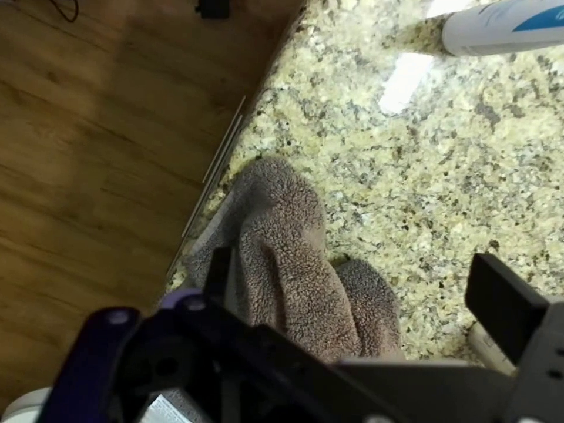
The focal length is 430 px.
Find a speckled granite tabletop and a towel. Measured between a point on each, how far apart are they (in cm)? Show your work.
Speckled granite tabletop: at (465, 165), depth: about 40.9 cm
Towel: at (288, 236), depth: about 34.0 cm
Gap across the image: about 18.1 cm
Depth gap = 40.9 - 34.0 = 6.9 cm
Total distance = sqrt(gap across the image^2 + depth gap^2) = sqrt(18.1^2 + 6.9^2) = 19.4 cm
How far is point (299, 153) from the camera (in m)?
0.397
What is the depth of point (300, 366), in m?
0.085
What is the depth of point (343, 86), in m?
0.377
